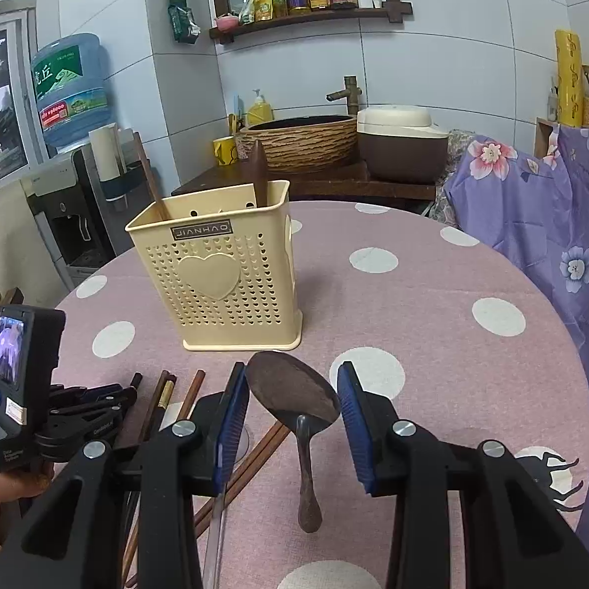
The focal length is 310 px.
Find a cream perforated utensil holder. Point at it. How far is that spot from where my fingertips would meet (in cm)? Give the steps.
Where the fingertips would meet: at (296, 377), depth ≈ 12.9 cm
Cream perforated utensil holder: at (219, 264), depth ≈ 25.3 cm
Ahead = object depth - fingertip depth = 25.3 - 12.9 = 12.4 cm
Right of the fingertips ≈ -6.4 cm
Down from the fingertips ≈ -6.0 cm
Distance = √(ahead² + right² + down²) = √(12.4² + (-6.4)² + (-6.0)²) = 15.2 cm
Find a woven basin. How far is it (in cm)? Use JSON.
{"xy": [297, 143], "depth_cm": 75.0}
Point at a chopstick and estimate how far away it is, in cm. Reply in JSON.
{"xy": [249, 467], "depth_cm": 21.0}
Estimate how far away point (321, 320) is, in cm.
34.4
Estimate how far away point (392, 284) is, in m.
0.38
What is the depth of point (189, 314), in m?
0.30
